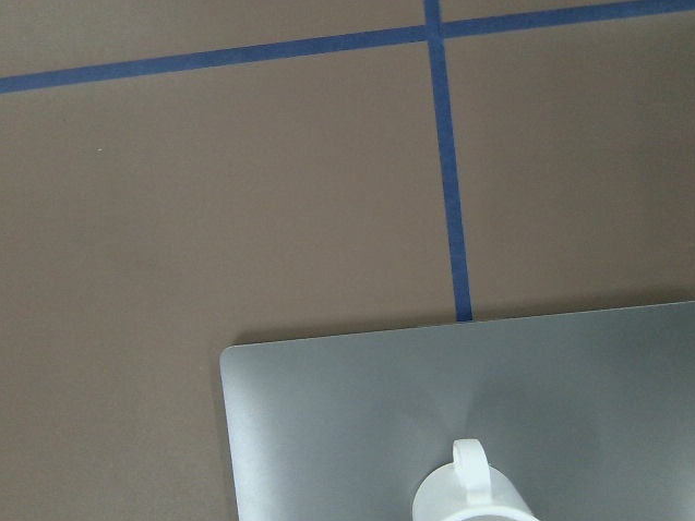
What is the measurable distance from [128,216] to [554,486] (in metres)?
0.31

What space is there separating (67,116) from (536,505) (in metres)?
0.38

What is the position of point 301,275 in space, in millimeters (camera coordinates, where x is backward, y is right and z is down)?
(-320, -29, 9)

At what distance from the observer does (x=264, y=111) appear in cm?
31.8

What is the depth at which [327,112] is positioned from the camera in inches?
12.46

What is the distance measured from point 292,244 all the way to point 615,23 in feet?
0.78

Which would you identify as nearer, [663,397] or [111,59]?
[663,397]

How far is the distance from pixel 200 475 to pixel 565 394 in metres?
0.23

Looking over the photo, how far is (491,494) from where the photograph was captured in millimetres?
262

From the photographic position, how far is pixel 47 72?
0.32m

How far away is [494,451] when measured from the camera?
308mm

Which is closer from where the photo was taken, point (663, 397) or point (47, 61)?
point (663, 397)

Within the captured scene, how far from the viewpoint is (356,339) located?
312 mm

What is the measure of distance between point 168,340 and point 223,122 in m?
0.14

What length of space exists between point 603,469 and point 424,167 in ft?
0.70

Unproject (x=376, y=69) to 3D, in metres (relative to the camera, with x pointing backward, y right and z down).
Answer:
(-0.314, 0.018, -0.118)

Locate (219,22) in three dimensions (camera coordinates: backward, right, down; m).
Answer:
(-0.318, -0.080, -0.149)

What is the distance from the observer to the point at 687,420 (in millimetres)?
301

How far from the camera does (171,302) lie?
0.33 meters

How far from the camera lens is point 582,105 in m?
0.31
